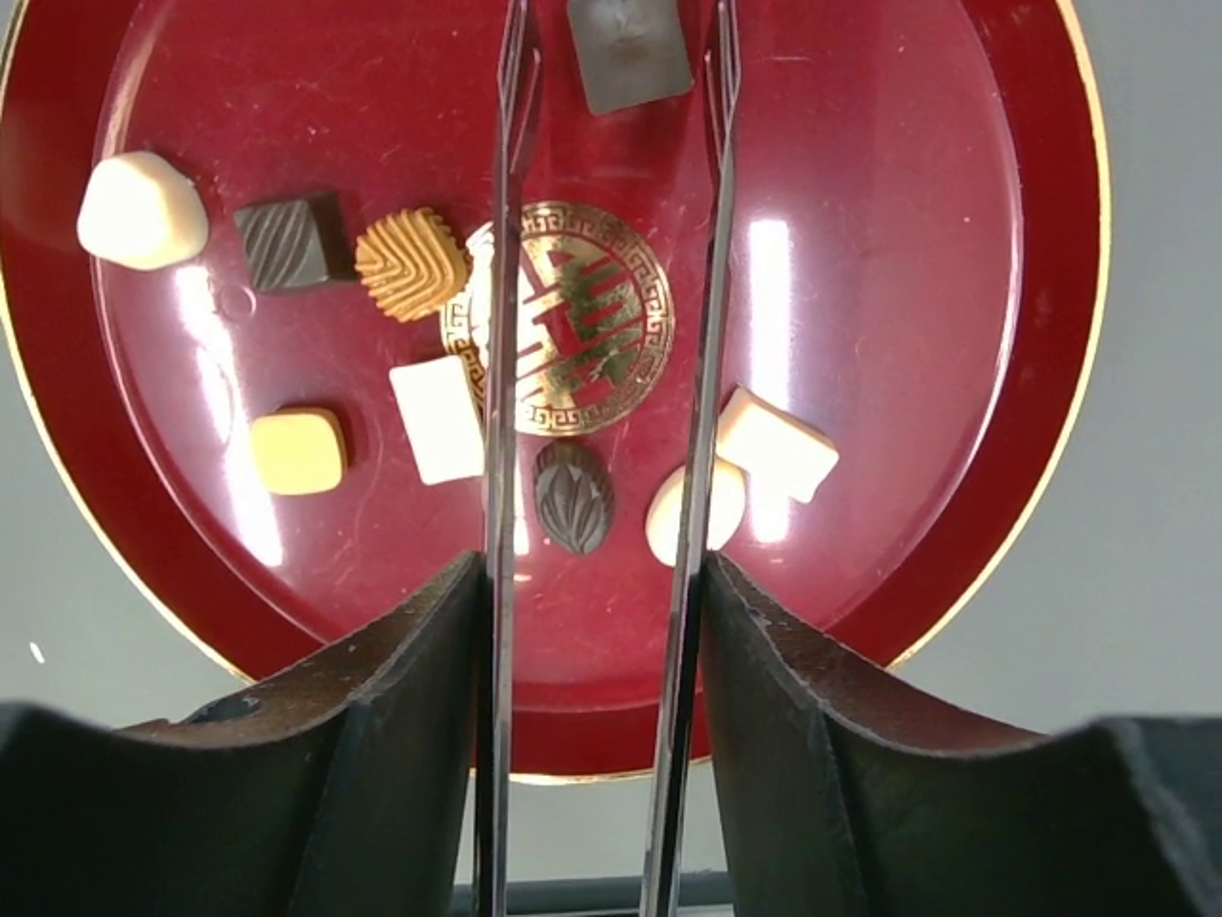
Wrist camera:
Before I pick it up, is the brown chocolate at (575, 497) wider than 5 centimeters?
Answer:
no
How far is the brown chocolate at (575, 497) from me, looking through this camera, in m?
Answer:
0.230
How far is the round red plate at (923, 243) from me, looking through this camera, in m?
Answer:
0.222
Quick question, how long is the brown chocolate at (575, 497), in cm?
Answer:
3.5
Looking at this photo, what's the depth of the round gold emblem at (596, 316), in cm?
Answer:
22.8
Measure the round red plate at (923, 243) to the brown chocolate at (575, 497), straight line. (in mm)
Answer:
129
